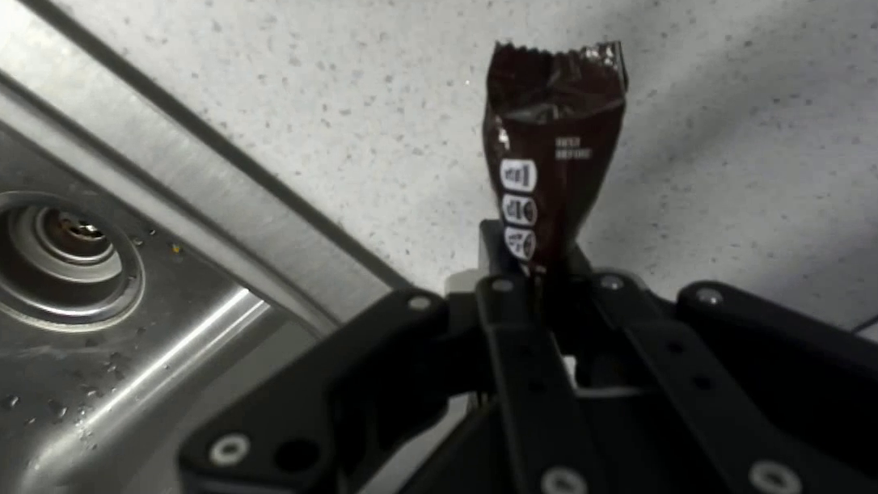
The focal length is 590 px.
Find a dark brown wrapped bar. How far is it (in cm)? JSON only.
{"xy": [553, 126], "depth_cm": 12.5}
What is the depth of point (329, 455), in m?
0.083
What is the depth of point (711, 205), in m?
0.232
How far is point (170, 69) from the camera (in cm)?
19.0
